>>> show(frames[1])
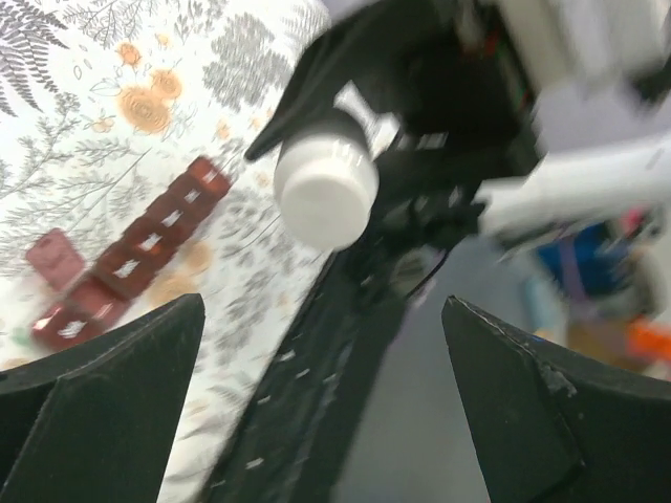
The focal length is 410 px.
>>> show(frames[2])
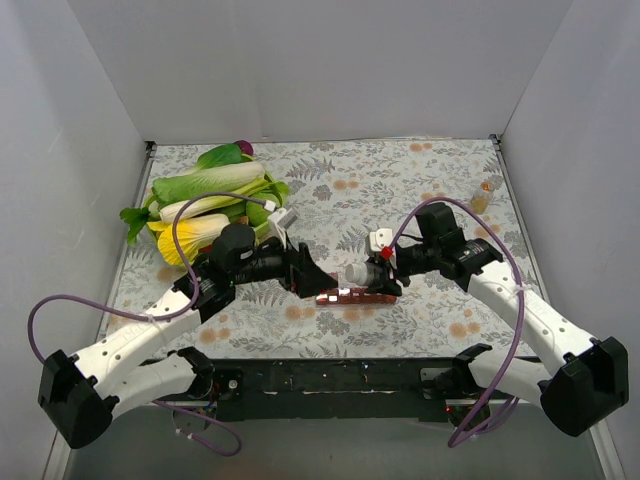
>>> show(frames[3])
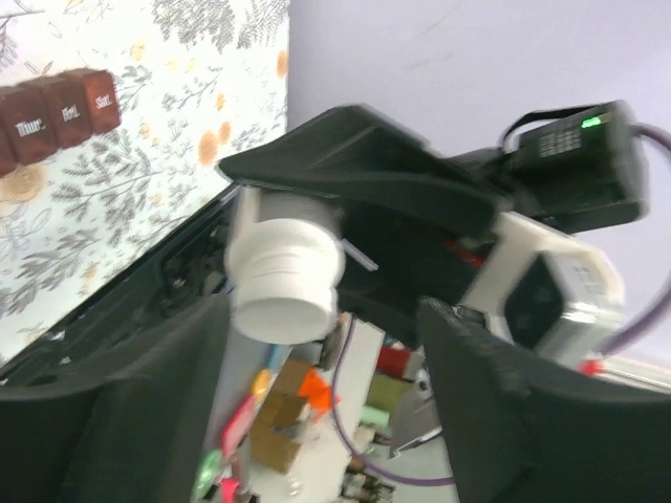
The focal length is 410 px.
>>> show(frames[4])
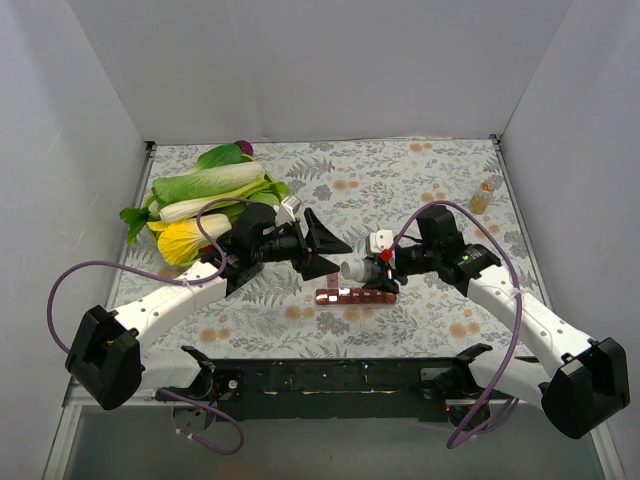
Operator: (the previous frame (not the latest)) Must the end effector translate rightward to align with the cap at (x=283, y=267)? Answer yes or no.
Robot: no
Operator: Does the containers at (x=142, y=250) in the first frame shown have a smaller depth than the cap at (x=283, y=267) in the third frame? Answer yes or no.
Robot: no
